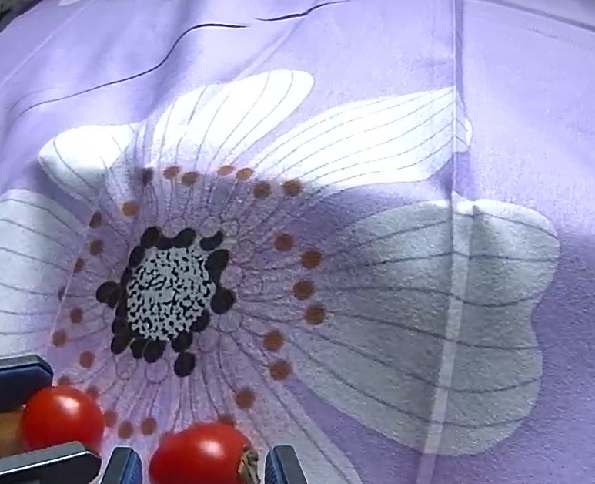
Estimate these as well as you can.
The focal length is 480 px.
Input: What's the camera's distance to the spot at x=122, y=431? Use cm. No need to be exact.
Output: 14 cm or so.
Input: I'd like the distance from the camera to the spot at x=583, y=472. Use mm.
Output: It's 96 mm away.
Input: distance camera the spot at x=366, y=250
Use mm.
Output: The spot at x=366, y=250 sits about 137 mm away.
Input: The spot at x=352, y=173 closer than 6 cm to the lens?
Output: no
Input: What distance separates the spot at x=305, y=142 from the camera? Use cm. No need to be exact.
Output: Roughly 17 cm from the viewpoint.
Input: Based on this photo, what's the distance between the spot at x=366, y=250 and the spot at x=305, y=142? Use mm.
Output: roughly 52 mm
